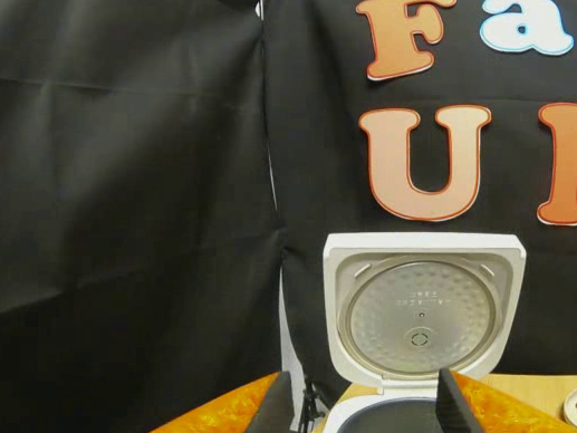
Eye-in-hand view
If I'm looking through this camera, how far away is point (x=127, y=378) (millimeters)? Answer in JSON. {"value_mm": 605}
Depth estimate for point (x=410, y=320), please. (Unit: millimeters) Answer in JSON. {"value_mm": 403}
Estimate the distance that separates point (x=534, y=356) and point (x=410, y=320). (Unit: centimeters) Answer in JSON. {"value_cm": 58.8}
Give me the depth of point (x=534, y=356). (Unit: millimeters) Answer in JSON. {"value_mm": 675}
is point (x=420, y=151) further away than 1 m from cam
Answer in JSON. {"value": false}
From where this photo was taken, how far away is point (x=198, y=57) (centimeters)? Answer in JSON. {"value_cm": 80.6}
